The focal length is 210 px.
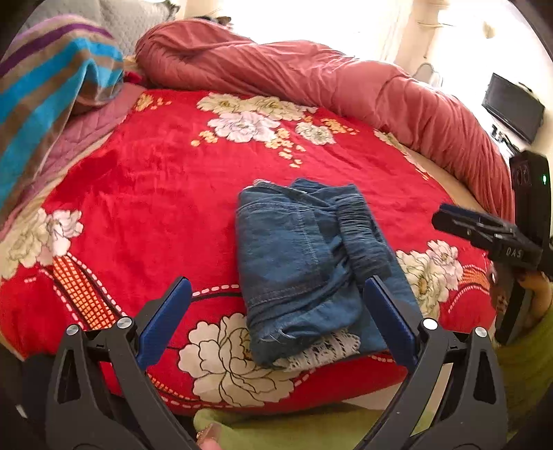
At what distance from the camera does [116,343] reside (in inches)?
1.98

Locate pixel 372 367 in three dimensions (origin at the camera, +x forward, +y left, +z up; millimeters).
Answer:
(159, -95, -145)

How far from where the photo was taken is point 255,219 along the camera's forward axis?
0.657 ft

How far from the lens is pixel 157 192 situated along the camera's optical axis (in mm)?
251

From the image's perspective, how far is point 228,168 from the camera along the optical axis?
315 millimetres

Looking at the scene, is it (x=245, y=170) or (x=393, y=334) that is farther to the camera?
(x=245, y=170)

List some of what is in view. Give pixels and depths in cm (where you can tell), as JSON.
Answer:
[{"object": "blue denim pants", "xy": [311, 263], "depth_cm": 16.6}, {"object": "red floral blanket", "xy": [156, 194], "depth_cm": 24.8}, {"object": "rolled pink-red duvet", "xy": [346, 90], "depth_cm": 59.6}, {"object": "dark monitor", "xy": [512, 107]}]

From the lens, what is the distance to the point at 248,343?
6.06 inches

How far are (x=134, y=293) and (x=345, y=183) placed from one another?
347 mm

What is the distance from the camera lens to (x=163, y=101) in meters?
0.472

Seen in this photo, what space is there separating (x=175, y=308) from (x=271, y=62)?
0.726 metres

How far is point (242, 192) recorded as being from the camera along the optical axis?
23.9cm

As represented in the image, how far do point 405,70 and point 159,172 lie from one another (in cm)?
356.2

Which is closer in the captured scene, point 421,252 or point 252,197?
point 252,197

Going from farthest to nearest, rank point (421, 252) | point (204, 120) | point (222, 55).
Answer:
point (222, 55) → point (204, 120) → point (421, 252)

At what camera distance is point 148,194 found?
24.6 cm

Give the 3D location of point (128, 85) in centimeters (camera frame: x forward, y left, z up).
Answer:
(44.4, 46.1, 42.4)

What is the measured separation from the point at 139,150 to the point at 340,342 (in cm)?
38.0
